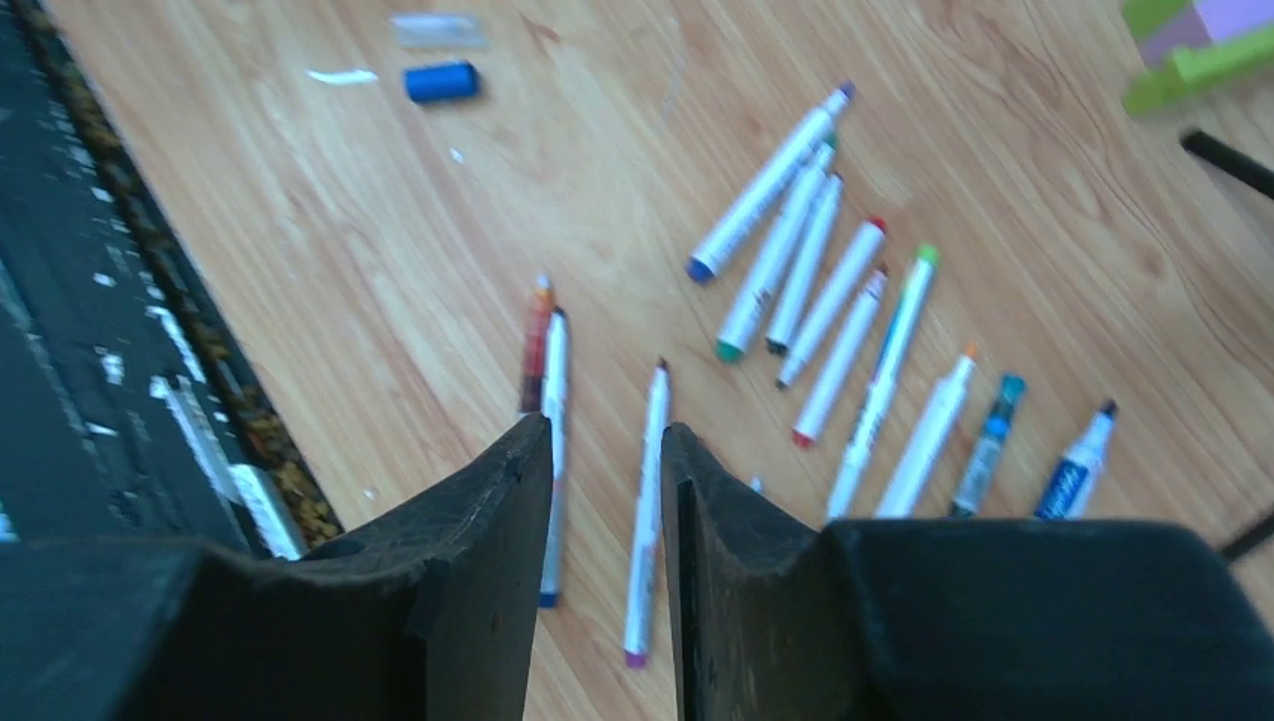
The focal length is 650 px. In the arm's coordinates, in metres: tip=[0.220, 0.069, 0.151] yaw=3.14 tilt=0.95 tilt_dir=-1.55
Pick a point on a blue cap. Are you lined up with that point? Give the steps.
Blue cap: at (436, 83)
Spot straight below the gripper: (630, 420)
Offset right in the picture ≈ -0.087 m
Offset up in the picture ≈ 0.155 m
Picture right, in the arm's axes = (cos(yaw), sin(yaw)) = (cos(3.14), sin(3.14)) = (-1.000, 0.002)
Picture up, in the arm's axes = (-sin(yaw), cos(yaw)) = (-0.002, -1.000)
Move = offset right · picture right + offset up · picture up = -0.087 · (-1.000, 0.002) + 0.155 · (-0.002, -1.000) = (0.087, -0.155) m
Target = tip + move = (0.220, 0.069) + (0.087, -0.155) = (0.307, -0.086) m
Distance to move = √(0.087² + (-0.155)²) = 0.178 m
Lined up (within 0.02 m)? 0.178 ≥ 0.02, so no
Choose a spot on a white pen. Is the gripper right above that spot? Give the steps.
White pen: at (661, 389)
Spot straight below the gripper: (630, 420)
Offset right in the picture ≈ 0.014 m
Offset up in the picture ≈ 0.014 m
Picture right, in the arm's axes = (cos(yaw), sin(yaw)) = (cos(3.14), sin(3.14)) = (-1.000, 0.002)
Picture up, in the arm's axes = (-sin(yaw), cos(yaw)) = (-0.002, -1.000)
Move = offset right · picture right + offset up · picture up = 0.014 · (-1.000, 0.002) + 0.014 · (-0.002, -1.000) = (-0.014, -0.014) m
Target = tip + move = (0.220, 0.069) + (-0.014, -0.014) = (0.206, 0.055) m
Distance to move = √((-0.014)² + (-0.014)²) = 0.01980 m
Lined up (within 0.02 m)? 0.01980 < 0.02, so yes
